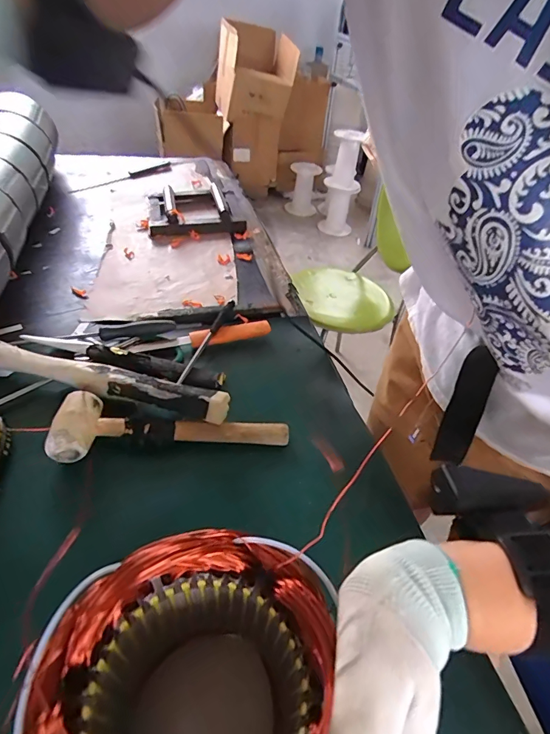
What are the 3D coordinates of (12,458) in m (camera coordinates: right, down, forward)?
(-0.282, 0.097, 0.444)

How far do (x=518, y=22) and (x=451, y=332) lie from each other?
0.909 ft

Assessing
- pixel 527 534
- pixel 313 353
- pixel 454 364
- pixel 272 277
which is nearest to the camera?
pixel 527 534

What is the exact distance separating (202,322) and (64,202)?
2.006 ft

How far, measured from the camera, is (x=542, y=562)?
0.217 m

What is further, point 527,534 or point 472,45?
point 527,534

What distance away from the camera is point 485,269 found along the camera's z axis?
22.1 cm

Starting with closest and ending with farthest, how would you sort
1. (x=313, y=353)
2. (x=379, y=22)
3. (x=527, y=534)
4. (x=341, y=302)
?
(x=379, y=22)
(x=527, y=534)
(x=313, y=353)
(x=341, y=302)

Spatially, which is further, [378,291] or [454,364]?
[378,291]

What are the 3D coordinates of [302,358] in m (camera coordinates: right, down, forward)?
(0.040, -0.014, 0.611)

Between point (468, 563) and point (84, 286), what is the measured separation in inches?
28.07

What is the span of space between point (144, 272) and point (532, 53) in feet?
2.300

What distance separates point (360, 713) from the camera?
164 mm

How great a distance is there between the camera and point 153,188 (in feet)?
3.759

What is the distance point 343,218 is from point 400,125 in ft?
8.902

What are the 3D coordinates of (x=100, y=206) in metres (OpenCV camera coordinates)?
(-0.432, -0.397, 1.003)

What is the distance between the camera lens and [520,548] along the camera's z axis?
0.738 ft

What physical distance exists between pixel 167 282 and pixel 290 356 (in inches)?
11.52

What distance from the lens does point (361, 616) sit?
0.190 metres

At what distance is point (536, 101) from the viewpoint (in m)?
0.166

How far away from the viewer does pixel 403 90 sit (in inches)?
8.44

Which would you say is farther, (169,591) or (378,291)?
(378,291)

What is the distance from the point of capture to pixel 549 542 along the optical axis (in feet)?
0.742
